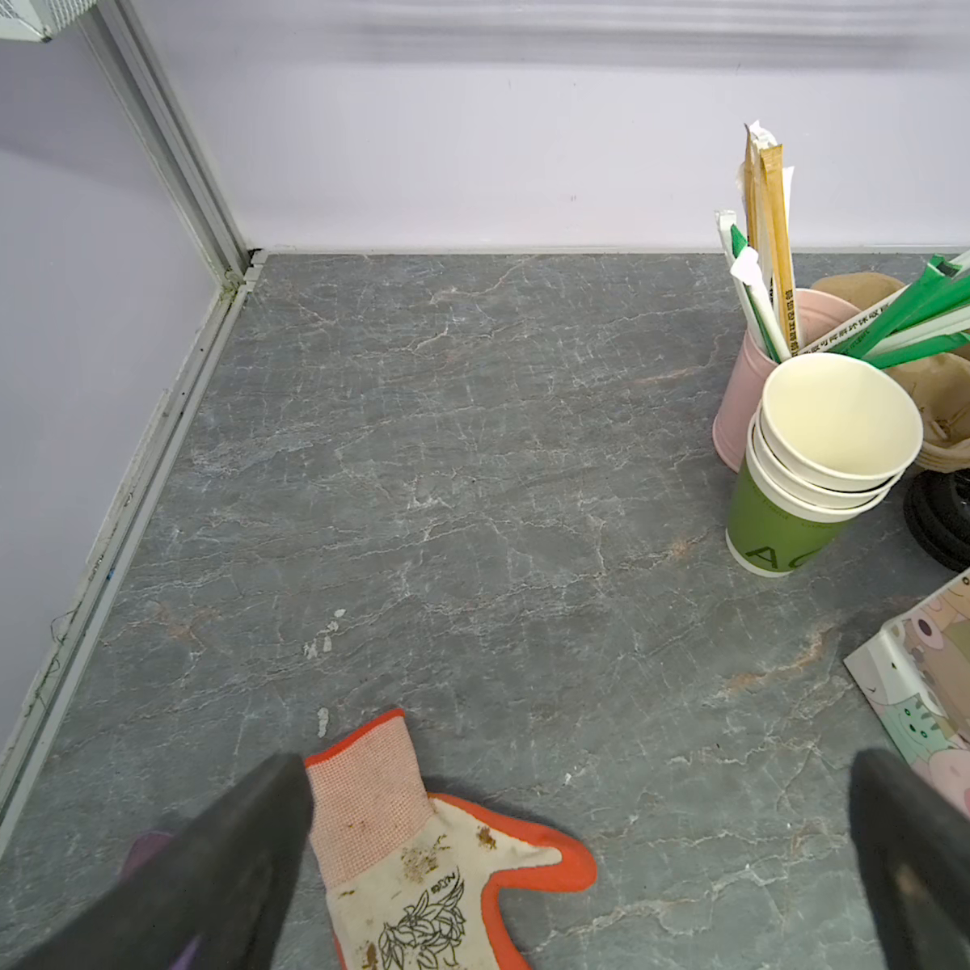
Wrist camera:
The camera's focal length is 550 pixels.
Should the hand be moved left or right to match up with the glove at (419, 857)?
left

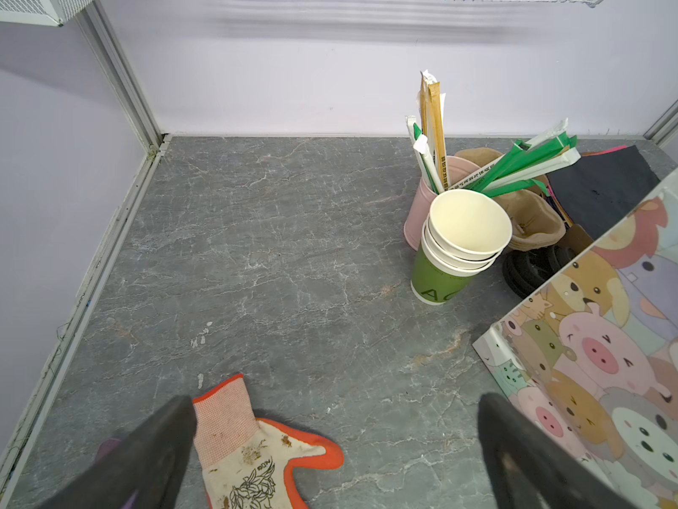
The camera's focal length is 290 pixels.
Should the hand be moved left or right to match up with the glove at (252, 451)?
left

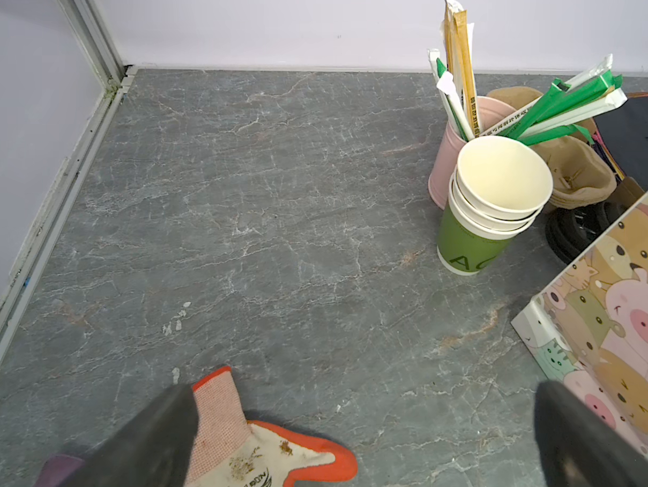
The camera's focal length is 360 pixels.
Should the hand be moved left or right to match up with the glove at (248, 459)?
left

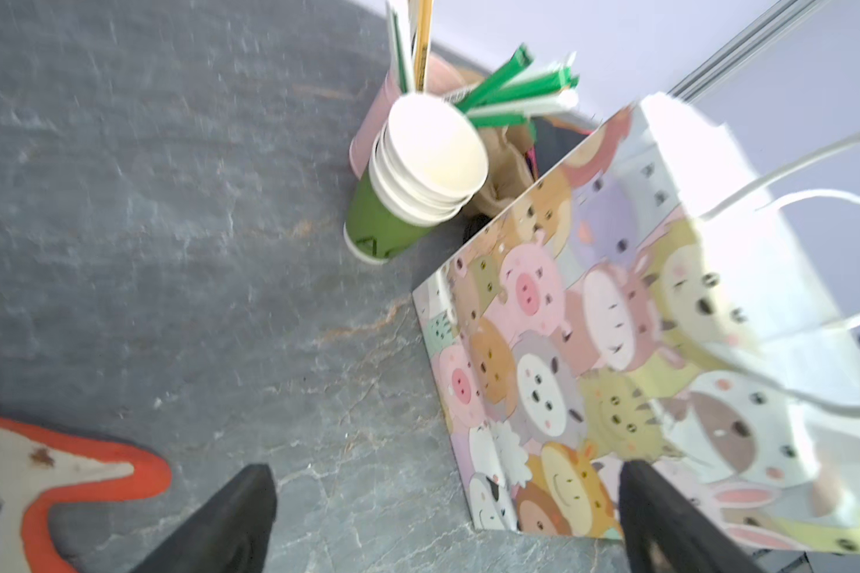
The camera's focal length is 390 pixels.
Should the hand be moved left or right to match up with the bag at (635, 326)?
right

